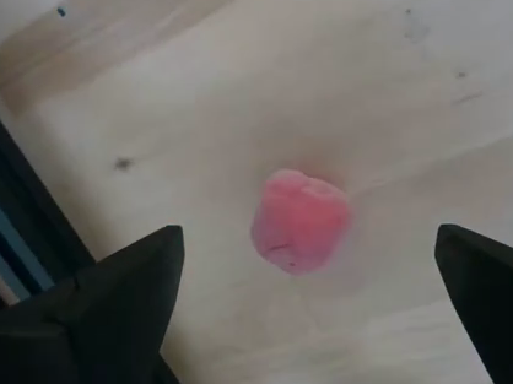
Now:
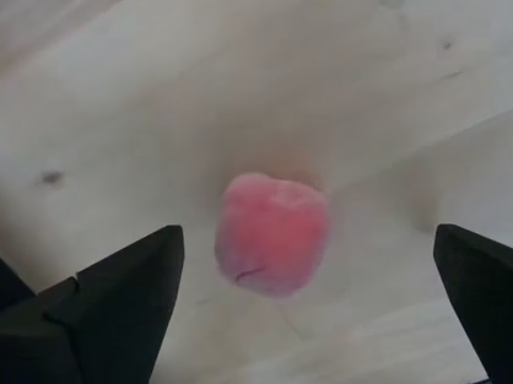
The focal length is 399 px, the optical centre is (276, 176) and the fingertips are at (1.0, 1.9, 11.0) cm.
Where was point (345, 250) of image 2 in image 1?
[363, 247]
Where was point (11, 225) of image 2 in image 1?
[86, 199]
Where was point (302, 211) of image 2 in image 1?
[328, 202]
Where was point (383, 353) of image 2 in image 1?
[393, 352]
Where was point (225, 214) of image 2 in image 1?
[264, 198]
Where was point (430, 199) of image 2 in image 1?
[441, 207]
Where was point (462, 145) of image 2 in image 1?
[473, 161]
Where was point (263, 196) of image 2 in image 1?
[297, 186]
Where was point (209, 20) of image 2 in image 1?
[267, 42]
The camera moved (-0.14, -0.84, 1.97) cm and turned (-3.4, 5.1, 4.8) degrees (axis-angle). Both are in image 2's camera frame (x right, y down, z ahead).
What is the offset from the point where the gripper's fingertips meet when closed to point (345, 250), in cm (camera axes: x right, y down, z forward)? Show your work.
Same point in image 1: (363, 247)
Lens distortion: small
With the camera's turn undone = (363, 247) rotated by (3.4, -5.1, -4.8) degrees = (330, 216)
Disparity in y = 216 - 250 = -34 px
Pixels from centre = 216 - 176 = 40 px
Depth = (focal length * move down - pixels from centre * move ahead) / disparity = (399 * (-0.84) - 40 * 1.97) / (-34) = (-335.16 - 78.8) / (-34) = -413.96 / (-34) = 12.2 cm
Right of the camera = (x - centre x) * depth / focal length = (345 - 276) * 12.2 / 399 = 2.1 cm
Down from the camera = (y - centre y) * depth / focal length = (250 - 176) * 12.2 / 399 = 2.3 cm
Offset = (right, down, depth) - fingertips = (2.1, 2.3, 12.2) - (1.0, 1.9, 11.0) = (1.1, 0.4, 1.2) cm
If I closed now, would that point be between the fingertips? maybe
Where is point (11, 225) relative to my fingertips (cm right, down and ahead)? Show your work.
Same point in image 1: (86, 199)
Lens distortion: small
With the camera's turn undone = (86, 199) rotated by (3.4, -5.1, -4.8) degrees = (43, 194)
Disparity in x = 43 - 11 = 32 px
Pixels from centre = 43 - 276 = -233 px
Depth = (focal length * move right - pixels from centre * move ahead) / disparity = (399 * (-0.14) - (-233) * 1.97) / 32 = (-55.86 - (-459.01)) / 32 = 403.15 / 32 = 12.6 cm
Right of the camera = (x - centre x) * depth / focal length = (11 - 276) * 12.6 / 399 = -8.4 cm
Down from the camera = (y - centre y) * depth / focal length = (225 - 176) * 12.6 / 399 = 1.5 cm
Offset = (right, down, depth) - fingertips = (-8.4, 1.5, 12.6) - (1.0, 1.9, 11.0) = (-9.4, -0.4, 1.6) cm
If I closed now, would that point be between the fingertips? no
